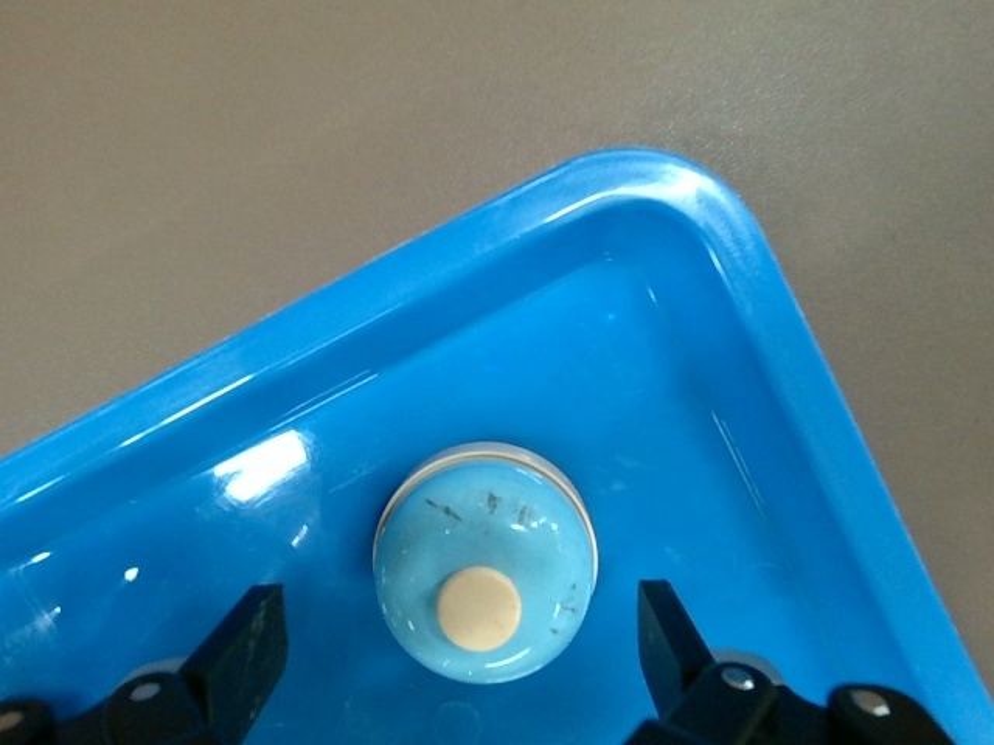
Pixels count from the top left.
the blue bell camera range: 0.14 m
the blue bell width across: 0.06 m
